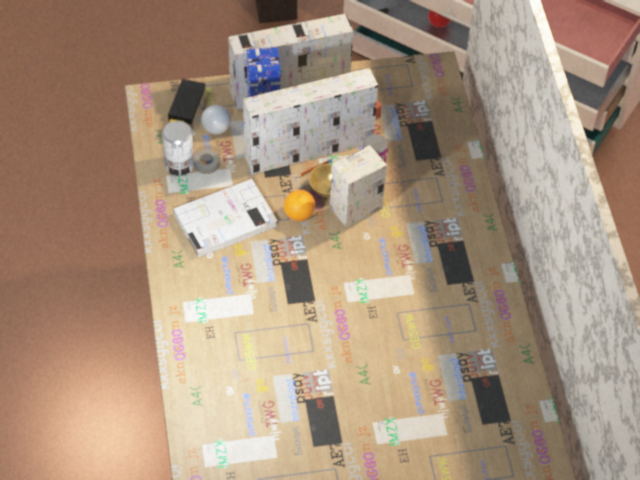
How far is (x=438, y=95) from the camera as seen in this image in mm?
3787

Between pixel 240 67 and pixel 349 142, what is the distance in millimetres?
300

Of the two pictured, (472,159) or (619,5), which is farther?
(619,5)

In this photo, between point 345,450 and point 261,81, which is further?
point 261,81

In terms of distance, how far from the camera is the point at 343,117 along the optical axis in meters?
3.583

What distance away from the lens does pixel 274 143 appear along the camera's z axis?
3.573m

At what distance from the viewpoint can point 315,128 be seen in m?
3.580

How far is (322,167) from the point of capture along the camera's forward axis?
3.614 meters

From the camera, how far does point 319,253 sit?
3.510m

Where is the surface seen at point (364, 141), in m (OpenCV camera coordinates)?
(0.098, -0.216, 3.528)

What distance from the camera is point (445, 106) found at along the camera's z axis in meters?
3.768

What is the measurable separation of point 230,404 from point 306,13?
7.271 feet

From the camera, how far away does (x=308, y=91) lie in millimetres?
3518

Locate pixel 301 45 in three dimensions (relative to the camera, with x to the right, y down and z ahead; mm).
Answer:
(-42, -440, 3636)

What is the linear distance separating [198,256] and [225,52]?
1731 mm

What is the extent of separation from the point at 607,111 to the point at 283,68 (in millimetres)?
1432

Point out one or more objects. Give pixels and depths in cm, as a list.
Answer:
- box (296,53): 365.3 cm

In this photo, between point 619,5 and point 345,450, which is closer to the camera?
point 345,450
